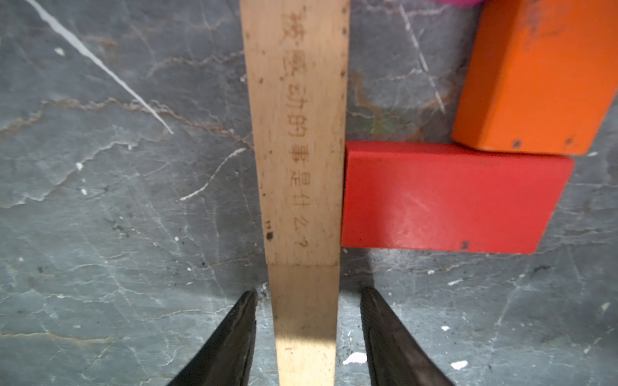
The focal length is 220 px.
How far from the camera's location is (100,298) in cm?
10.1

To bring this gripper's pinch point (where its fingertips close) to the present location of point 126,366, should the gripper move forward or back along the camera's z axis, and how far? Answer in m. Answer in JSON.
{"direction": "forward", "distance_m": 0.024}

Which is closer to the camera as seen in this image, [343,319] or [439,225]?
[439,225]

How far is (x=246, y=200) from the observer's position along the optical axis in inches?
3.17

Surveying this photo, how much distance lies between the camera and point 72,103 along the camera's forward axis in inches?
2.77

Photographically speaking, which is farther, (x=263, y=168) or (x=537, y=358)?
(x=537, y=358)

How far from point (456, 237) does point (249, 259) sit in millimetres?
75

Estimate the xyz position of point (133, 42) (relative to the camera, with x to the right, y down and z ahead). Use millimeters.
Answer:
(-52, -39, 64)

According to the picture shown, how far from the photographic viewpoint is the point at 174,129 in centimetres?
7.2

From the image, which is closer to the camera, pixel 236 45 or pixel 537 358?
pixel 236 45

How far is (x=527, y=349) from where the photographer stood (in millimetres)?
103

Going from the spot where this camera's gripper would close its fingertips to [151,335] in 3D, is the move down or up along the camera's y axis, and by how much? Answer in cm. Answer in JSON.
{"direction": "down", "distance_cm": 2.1}

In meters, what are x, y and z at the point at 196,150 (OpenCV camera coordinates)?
(-0.039, -0.011, 0.074)

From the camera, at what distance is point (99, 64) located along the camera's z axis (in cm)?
6.6

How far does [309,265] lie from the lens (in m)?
0.072

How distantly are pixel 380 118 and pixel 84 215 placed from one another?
0.117 metres

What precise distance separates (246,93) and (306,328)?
0.082 metres

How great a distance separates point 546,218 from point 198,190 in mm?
111

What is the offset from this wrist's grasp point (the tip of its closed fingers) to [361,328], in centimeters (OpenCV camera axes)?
(2.5, 1.3, 0.6)

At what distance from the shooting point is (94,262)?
0.308ft

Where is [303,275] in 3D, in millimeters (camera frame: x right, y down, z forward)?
(-2, 29, 73)

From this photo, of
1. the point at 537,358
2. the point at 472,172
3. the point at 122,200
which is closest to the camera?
the point at 472,172

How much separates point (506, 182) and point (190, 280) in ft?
0.390

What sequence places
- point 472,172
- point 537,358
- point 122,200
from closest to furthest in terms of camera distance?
point 472,172, point 122,200, point 537,358

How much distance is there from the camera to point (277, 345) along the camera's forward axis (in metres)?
0.086

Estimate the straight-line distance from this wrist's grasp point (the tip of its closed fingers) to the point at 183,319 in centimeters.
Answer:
6.2

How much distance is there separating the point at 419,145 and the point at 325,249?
0.042 meters
